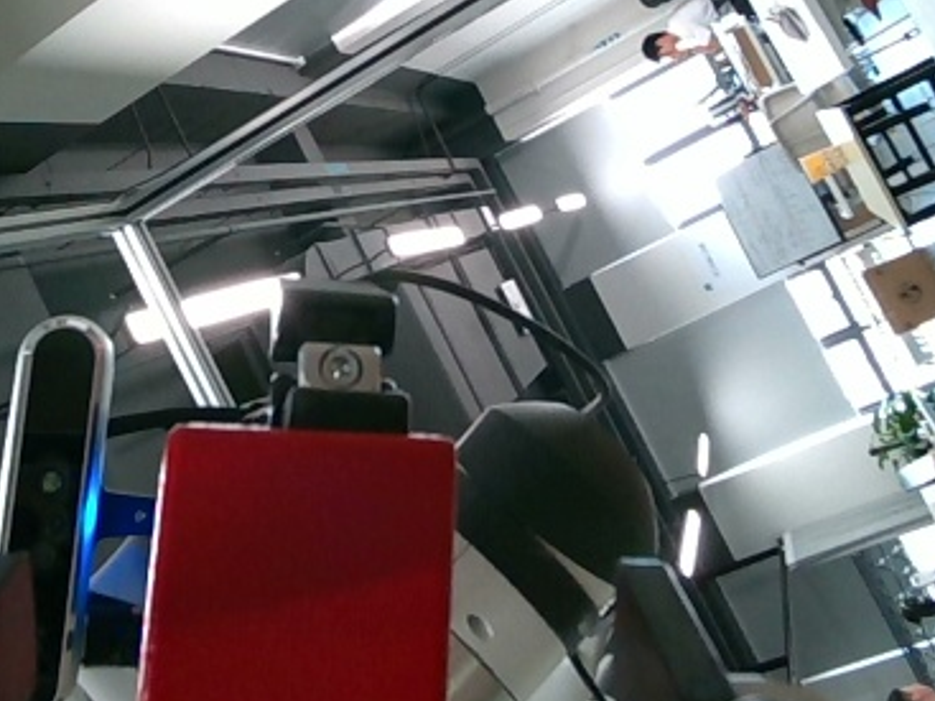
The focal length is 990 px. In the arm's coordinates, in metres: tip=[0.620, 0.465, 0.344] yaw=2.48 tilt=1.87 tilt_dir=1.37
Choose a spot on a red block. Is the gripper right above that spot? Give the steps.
Red block: at (304, 544)
Spot straight below the gripper: (333, 582)
Gap right in the picture ~ 0.001 m
Gap up in the picture ~ -0.011 m (measured in the arm's xy plane; from this camera angle, the point appears above the landing spot)
Picture right, in the arm's axes = (cos(yaw), sin(yaw)) = (cos(2.48), sin(2.48)) = (-0.789, 0.614)
Picture up, in the arm's axes = (-sin(yaw), cos(yaw)) = (-0.614, -0.789)
Move = gap right * picture right + gap up * picture up = 0.001 * (-0.789, 0.614) + (-0.011) * (-0.614, -0.789) = (0.006, 0.009) m
New position = tip + move = (0.620, 0.465) + (0.006, 0.009) = (0.626, 0.474) m
Distance to move = sqrt(0.006**2 + 0.009**2) = 0.011 m
Lined up (within 0.02 m)? 0.011 < 0.02, so yes
